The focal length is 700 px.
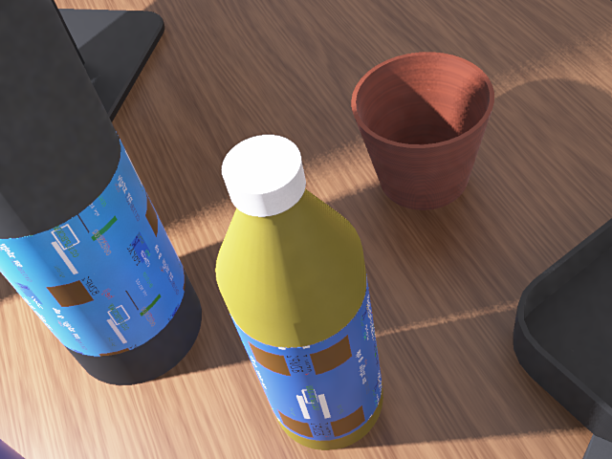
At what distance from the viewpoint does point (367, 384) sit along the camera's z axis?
14.44 inches

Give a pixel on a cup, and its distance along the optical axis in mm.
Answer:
(423,116), 516 mm

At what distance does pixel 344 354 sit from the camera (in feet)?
1.07

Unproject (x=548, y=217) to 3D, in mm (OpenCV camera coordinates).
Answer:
(165, -8, 479)

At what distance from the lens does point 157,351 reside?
1.411 feet

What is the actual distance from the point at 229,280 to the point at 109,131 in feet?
0.34

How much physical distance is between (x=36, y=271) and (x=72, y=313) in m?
0.04

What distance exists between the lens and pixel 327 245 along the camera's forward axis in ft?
0.94

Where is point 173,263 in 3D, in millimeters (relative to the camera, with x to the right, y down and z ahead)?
(-79, 20, 419)

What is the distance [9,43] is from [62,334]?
18.8 cm

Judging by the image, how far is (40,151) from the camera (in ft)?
0.98

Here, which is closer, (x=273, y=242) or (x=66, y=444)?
(x=273, y=242)

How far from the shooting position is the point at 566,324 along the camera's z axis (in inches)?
16.73

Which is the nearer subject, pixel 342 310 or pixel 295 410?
pixel 342 310

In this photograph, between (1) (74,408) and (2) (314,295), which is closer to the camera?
(2) (314,295)

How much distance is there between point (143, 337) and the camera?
414 millimetres

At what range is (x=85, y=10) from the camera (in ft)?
2.31

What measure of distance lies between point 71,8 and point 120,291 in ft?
1.51
